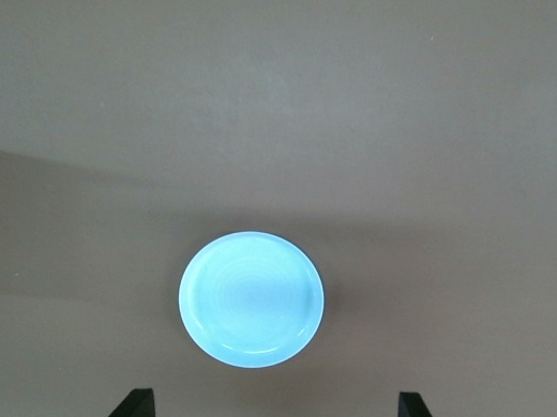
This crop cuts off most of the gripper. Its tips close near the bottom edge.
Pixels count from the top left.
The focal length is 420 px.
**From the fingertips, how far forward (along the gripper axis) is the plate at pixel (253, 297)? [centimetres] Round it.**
38cm

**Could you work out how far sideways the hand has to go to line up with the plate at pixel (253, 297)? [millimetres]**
58mm to the left

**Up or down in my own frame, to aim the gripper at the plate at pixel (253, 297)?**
down

